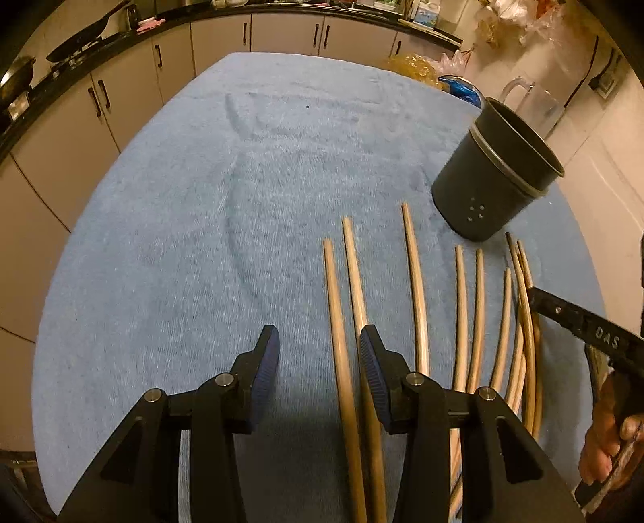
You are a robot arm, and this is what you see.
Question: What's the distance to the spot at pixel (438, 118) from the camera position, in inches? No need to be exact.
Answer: 11 inches

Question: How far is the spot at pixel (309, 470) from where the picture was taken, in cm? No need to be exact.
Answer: 10 centimetres

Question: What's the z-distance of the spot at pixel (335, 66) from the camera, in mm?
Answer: 321 millimetres

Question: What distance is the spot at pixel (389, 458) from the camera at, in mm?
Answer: 104 millimetres

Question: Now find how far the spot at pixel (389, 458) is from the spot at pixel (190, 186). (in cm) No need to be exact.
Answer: 23 centimetres

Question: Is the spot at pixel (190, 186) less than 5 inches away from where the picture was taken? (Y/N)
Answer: N

